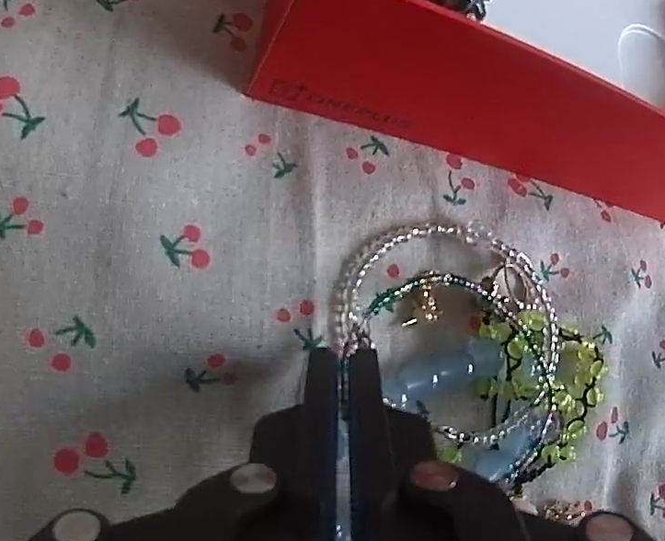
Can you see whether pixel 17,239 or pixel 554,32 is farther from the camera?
Pixel 554,32.

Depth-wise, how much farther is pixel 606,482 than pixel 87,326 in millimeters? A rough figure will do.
42 mm more distance.

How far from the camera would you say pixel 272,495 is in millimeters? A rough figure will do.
Its depth is about 76 mm.

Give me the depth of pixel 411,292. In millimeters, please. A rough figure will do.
151 mm or so.

